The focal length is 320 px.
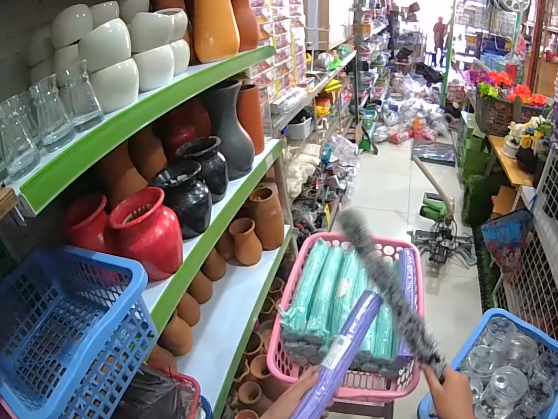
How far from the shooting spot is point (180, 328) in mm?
884

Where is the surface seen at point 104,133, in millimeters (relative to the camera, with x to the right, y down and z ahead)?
(-266, -117, 423)

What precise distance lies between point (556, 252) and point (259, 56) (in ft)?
4.275

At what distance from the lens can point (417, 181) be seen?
2655 mm

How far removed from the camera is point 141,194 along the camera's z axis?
2.097 feet

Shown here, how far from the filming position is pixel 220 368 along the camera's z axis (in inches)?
34.09

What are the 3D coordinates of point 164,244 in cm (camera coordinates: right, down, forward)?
(-22.5, 6.3, 59.8)

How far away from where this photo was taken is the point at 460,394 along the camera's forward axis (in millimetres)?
389

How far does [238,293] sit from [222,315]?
0.108 metres

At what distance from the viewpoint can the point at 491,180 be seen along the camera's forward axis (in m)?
2.145

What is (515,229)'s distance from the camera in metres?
1.191

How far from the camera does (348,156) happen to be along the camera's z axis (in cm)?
232.4

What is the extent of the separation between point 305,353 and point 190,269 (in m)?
0.324

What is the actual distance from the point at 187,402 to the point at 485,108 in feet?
7.278

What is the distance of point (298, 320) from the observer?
0.682 metres

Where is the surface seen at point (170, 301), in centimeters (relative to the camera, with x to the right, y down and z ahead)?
(-22.9, 18.0, 61.6)
